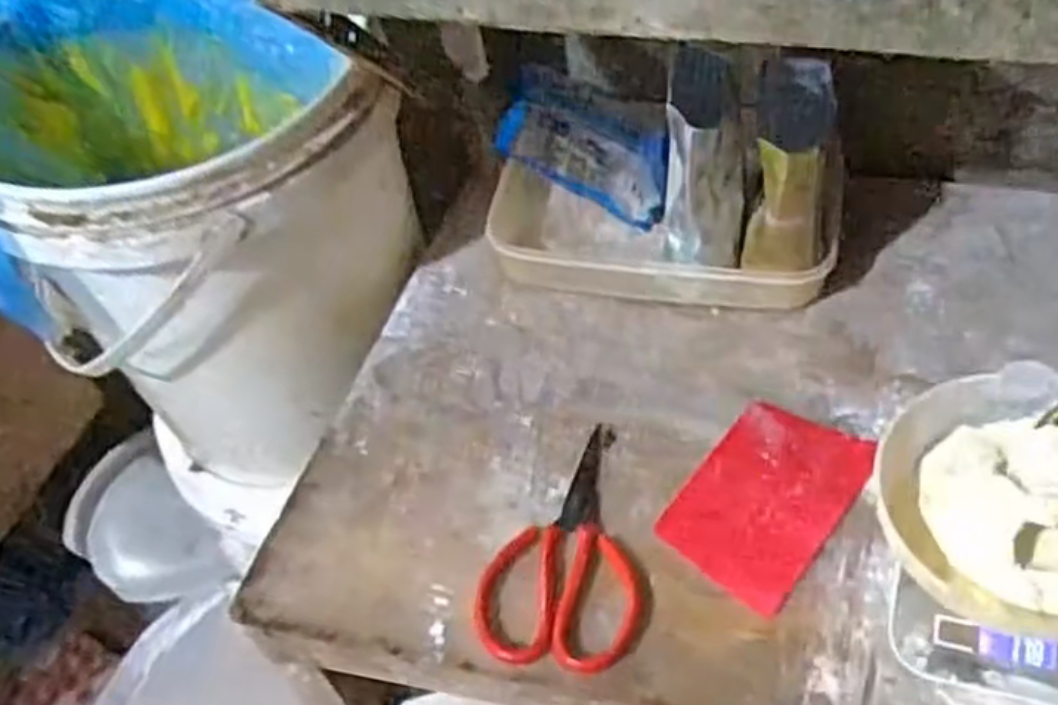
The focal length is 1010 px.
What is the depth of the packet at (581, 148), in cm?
83.8
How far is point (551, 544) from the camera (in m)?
0.647
